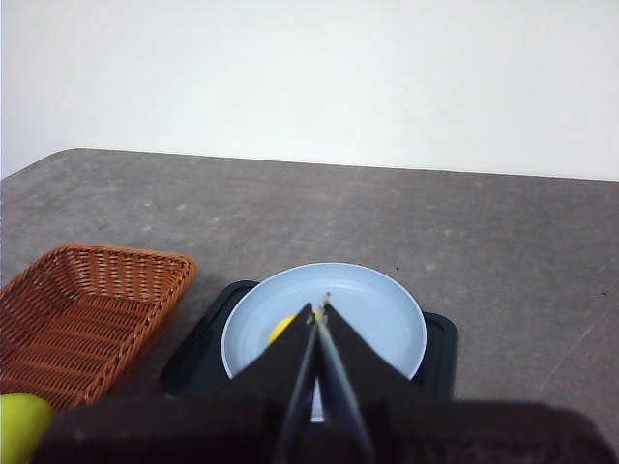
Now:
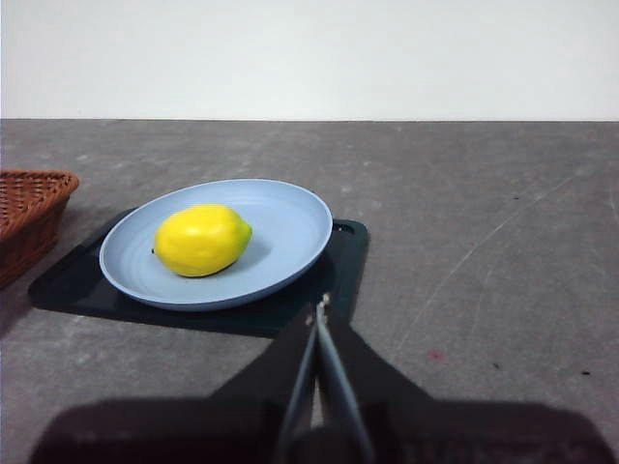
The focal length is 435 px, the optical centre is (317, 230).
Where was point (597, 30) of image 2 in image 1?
out of view
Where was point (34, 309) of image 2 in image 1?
[166, 396]
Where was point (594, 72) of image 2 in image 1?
out of view
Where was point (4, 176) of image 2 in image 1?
[130, 256]
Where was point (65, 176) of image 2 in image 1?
[185, 263]
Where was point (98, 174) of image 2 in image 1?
[198, 230]
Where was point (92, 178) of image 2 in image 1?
[193, 235]
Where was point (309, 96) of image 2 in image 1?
[388, 145]
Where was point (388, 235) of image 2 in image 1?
[476, 333]
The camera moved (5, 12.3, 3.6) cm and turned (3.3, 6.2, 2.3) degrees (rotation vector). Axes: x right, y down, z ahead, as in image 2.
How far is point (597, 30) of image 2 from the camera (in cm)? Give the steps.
In image 1: out of view, so can't triangulate
Estimated depth ≈ 63.1 cm
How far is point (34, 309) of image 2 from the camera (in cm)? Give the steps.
In image 1: (166, 396)
Lens distortion: small
With the camera's turn undone = (166, 396) rotated by (-3.3, -6.2, -2.3) degrees = (114, 441)
Shift in y = 441 - 309 = 132 px
Pixels from centre = 441 - 230 = 211 px
Depth = (focal length · move down - pixels from centre · move ahead) / shift = (435 · 12.3 - 211 · 3.6) / 132 = (5350.5 - 759.6) / 132 = 4590.9 / 132 = 34.8 cm
